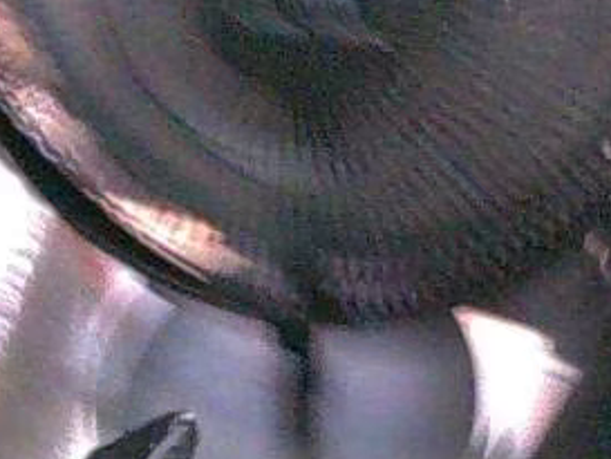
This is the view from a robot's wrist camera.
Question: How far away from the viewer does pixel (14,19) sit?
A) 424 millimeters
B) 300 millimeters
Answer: A) 424 millimeters

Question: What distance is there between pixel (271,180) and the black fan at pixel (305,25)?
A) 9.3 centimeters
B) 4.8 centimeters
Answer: A) 9.3 centimeters

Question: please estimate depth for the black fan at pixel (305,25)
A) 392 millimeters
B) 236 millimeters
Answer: A) 392 millimeters

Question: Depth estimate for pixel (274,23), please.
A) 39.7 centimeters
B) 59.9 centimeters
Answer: A) 39.7 centimeters

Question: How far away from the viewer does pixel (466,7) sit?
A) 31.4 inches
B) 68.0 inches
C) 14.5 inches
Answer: C) 14.5 inches

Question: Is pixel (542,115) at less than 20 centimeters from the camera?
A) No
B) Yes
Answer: A) No

